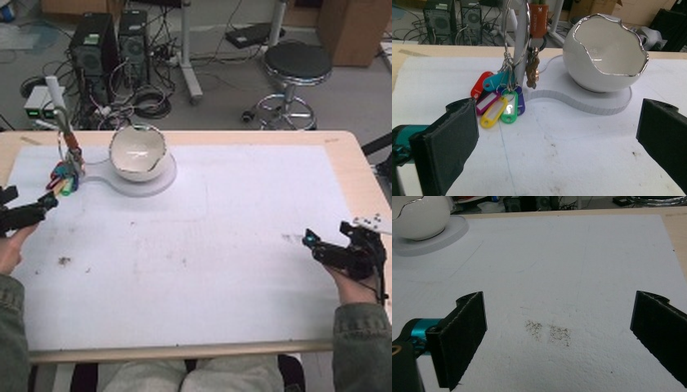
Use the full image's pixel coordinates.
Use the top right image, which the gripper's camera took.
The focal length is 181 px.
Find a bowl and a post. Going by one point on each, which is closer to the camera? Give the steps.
Bowl: pixel (606, 54), depth: about 34.4 cm
Post: pixel (521, 47), depth: about 23.2 cm
Comparison: 23.2 < 34.4
Closer: post
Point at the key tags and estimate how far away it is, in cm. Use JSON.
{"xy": [499, 100], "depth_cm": 24.2}
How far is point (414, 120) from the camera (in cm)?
21.7
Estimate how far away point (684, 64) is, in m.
0.531
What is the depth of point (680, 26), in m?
1.210
